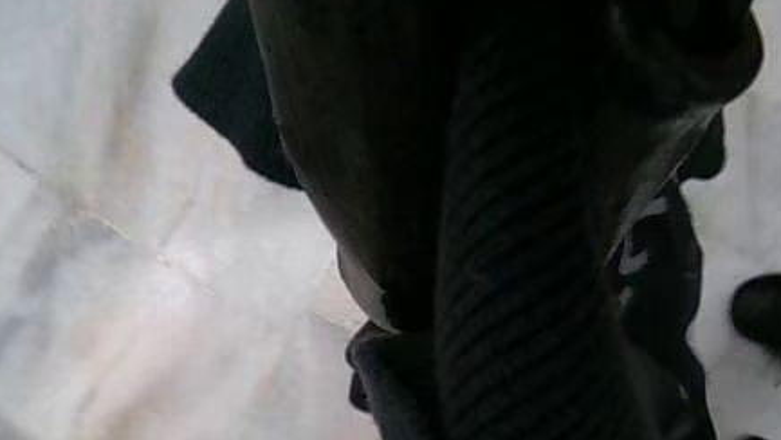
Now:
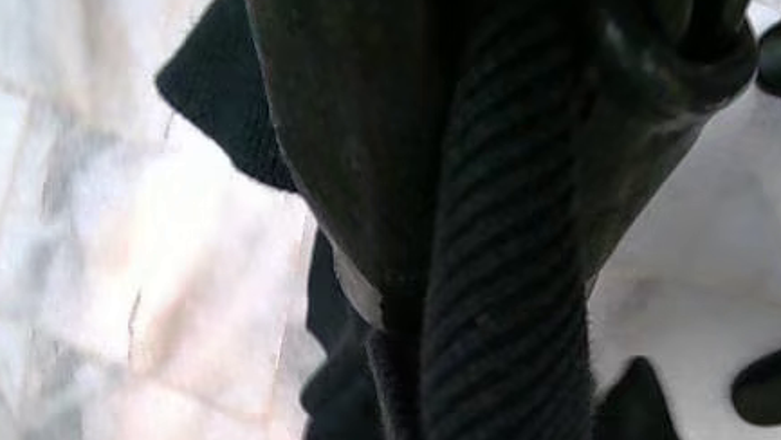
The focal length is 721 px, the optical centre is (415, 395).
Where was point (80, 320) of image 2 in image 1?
[27, 400]
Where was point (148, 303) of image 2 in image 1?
[101, 400]
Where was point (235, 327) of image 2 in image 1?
out of view
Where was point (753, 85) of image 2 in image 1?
[729, 327]
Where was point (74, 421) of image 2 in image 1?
out of view
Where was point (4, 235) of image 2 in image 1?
out of view
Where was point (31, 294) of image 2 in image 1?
out of view
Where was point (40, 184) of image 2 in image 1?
[25, 261]
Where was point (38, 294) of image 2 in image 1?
out of view
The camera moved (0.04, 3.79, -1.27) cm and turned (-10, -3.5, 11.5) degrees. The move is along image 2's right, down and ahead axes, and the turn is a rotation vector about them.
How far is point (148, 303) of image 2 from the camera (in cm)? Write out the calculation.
In image 1: (101, 400)
Lens distortion: small
Without the rotation = (101, 400) rotated by (10, 3.5, -11.5) degrees = (145, 333)
Disparity in y = 333 - 303 = 30 px
Pixels from centre = 333 - 395 = -62 px
Depth = (focal length * move down - pixels from centre * move ahead) / disparity = (721 * 3.79 - (-62) * (-1.27)) / 30 = (2732.59 - 78.74) / 30 = 2653.85 / 30 = 88.5 cm
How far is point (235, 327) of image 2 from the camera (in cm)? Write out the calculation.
In image 1: out of view, so can't triangulate
Depth: about 84.7 cm
